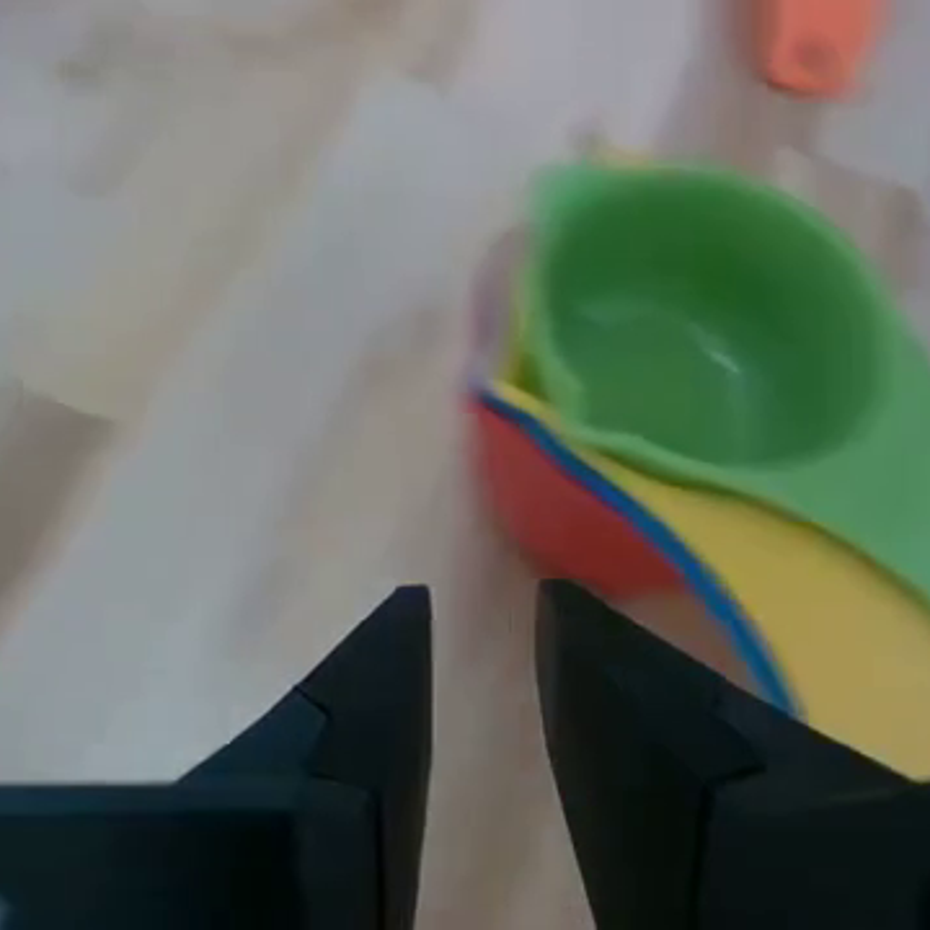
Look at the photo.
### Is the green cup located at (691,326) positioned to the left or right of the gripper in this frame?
Right.

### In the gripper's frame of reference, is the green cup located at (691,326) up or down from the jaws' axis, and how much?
0.021 metres up.

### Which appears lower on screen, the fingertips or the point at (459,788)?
The point at (459,788).

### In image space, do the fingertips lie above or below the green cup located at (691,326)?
Below.

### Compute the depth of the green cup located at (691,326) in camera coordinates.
0.194 metres.

